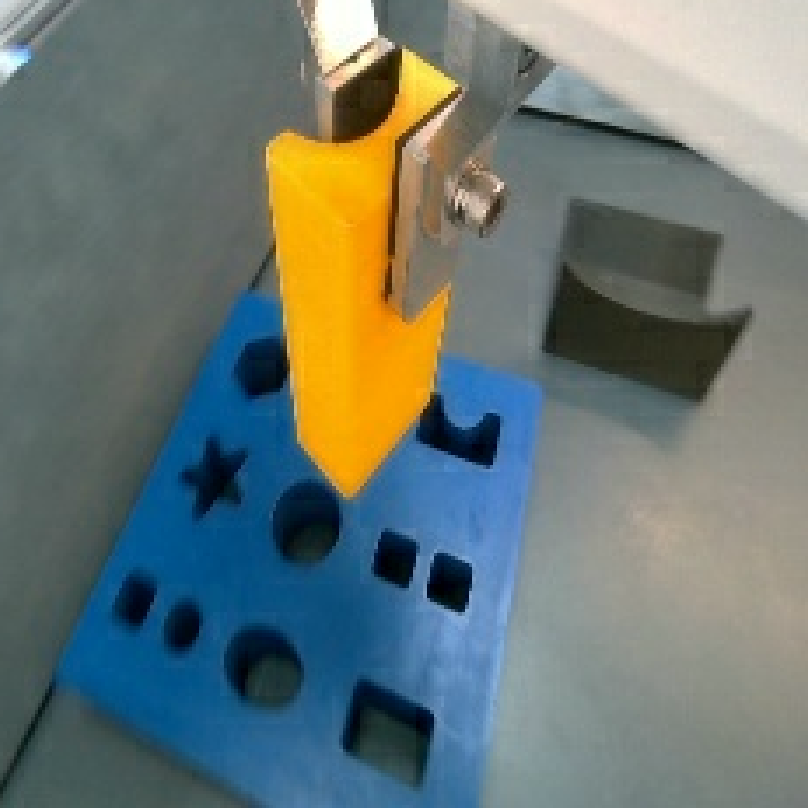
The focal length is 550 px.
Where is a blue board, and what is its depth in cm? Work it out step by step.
Pixel: (278, 634)
Opposite edges: (135, 511), (506, 628)
Size in the image = √((506 − 135)² + (628 − 511)²) = 389 px
Real size ≈ 22.6 cm
Distance = focal length × real size / size in the image = 550 × 22.6 / 389 = 32.0 cm
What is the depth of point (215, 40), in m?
0.472
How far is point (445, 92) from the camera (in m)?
0.138
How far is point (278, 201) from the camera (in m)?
0.135
